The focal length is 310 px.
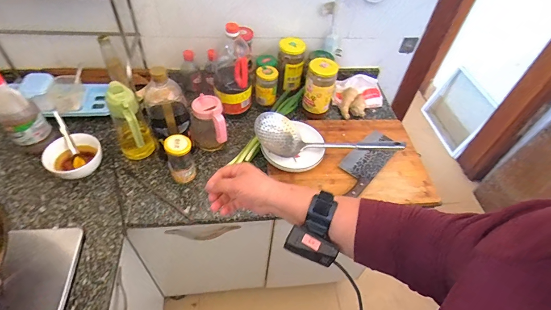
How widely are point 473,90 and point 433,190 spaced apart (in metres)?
1.445

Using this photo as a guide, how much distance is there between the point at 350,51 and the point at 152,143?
2.771 ft

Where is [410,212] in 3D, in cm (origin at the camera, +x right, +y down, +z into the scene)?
(16.7, 7.1, 38.0)

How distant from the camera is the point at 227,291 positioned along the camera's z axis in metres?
1.302

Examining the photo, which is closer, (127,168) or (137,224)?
(137,224)

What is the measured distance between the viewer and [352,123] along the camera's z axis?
96.0 cm

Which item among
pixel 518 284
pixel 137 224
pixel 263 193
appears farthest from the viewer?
pixel 137 224

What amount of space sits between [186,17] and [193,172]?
44.6 cm

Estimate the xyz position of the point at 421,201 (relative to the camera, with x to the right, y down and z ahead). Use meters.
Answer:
(0.375, 0.120, 0.787)

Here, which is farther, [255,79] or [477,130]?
[477,130]

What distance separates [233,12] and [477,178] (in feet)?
7.251

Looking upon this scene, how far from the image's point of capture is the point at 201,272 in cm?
129.2

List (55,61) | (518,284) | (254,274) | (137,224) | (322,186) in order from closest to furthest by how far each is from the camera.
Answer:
1. (518,284)
2. (137,224)
3. (322,186)
4. (55,61)
5. (254,274)

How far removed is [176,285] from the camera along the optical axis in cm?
126.1

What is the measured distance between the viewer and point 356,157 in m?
0.863

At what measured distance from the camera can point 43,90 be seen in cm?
80.3

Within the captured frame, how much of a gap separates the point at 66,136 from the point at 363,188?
750 mm

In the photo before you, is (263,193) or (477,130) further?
(477,130)

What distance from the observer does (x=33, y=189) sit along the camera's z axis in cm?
73.1

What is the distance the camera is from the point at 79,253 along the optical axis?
2.133 ft

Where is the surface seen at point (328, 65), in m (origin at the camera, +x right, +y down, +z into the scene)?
(0.154, -0.258, 0.885)

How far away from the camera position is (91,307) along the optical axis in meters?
0.588

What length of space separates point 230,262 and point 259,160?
2.122 feet
